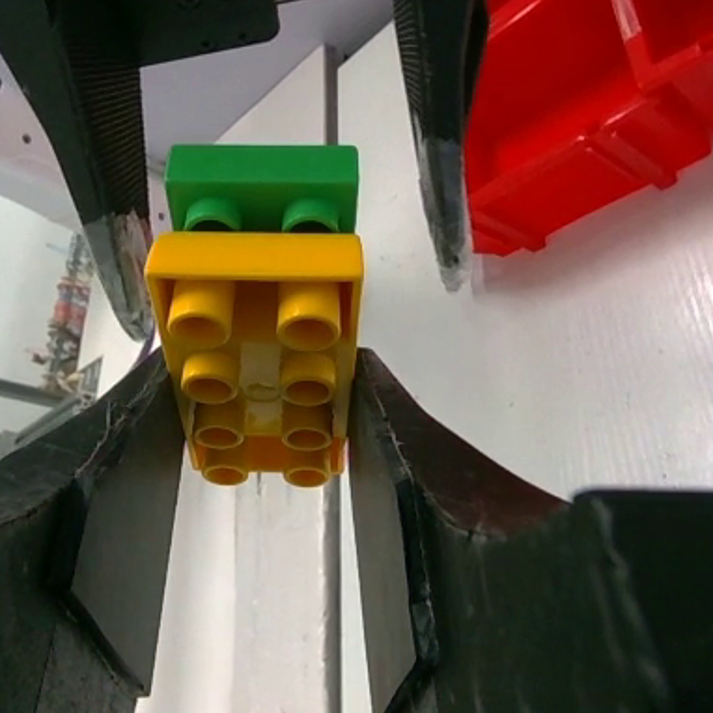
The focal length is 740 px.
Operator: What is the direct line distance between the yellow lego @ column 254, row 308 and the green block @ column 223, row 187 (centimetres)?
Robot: My estimate is 2.0 centimetres.
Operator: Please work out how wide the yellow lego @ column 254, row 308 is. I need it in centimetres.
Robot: 3.1 centimetres wide.
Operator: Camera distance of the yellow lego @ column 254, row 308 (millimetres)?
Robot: Its depth is about 115 millimetres.
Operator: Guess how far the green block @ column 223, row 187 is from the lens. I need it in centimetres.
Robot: It's about 11.7 centimetres away.
